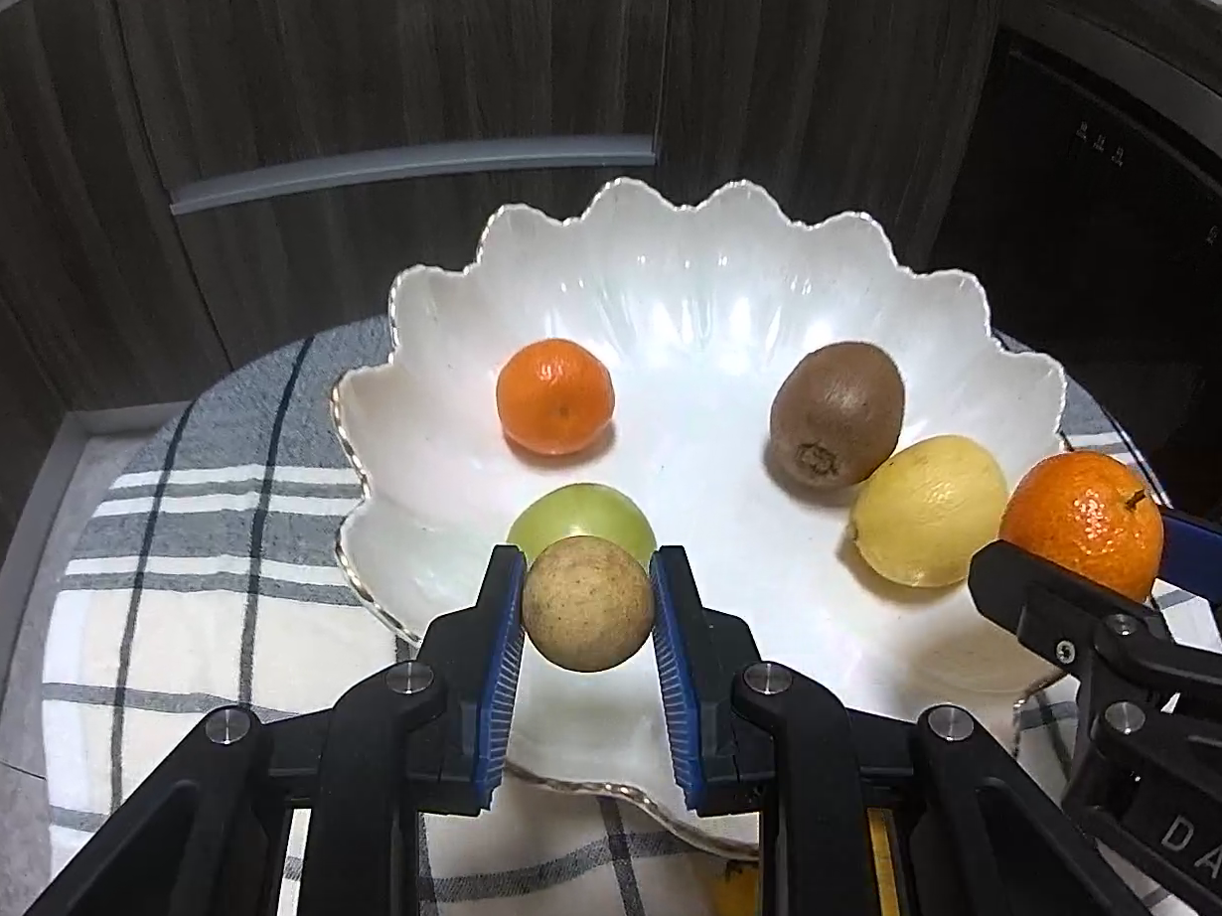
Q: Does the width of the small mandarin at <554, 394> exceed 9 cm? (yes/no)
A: no
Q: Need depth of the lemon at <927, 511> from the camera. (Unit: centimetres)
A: I'd say 18.3 cm.
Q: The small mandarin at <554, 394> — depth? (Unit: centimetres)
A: 22.5 cm from the camera.
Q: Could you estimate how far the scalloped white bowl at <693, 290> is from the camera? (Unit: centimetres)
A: 29.5 cm from the camera.
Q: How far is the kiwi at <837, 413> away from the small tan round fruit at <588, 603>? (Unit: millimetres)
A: Estimated: 144 mm.
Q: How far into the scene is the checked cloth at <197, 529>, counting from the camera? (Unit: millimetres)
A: It's about 225 mm away.
